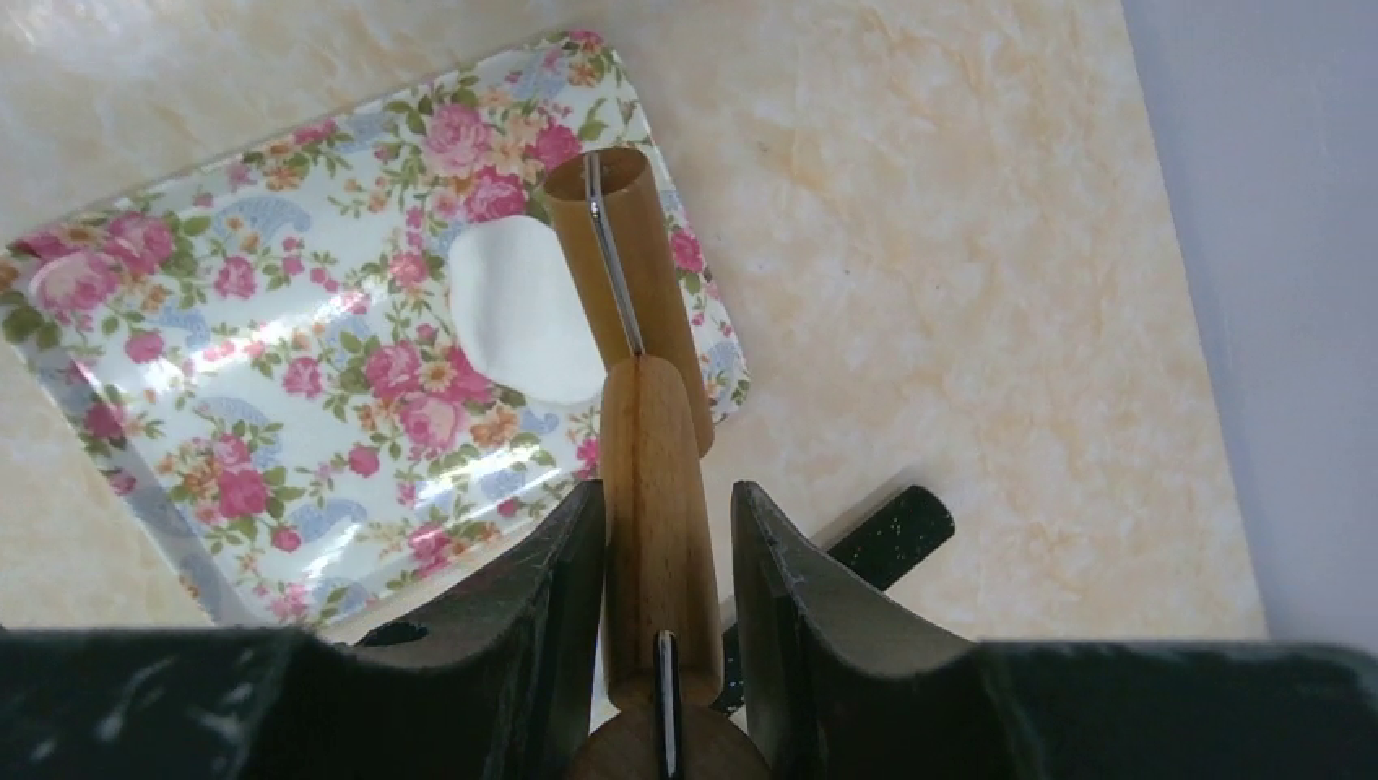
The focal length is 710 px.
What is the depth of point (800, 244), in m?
0.408
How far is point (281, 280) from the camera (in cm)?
33.0
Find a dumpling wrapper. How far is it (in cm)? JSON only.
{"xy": [524, 332], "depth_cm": 35.2}
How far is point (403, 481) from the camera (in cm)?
36.1
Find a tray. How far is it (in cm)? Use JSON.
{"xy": [327, 467], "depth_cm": 34.9}
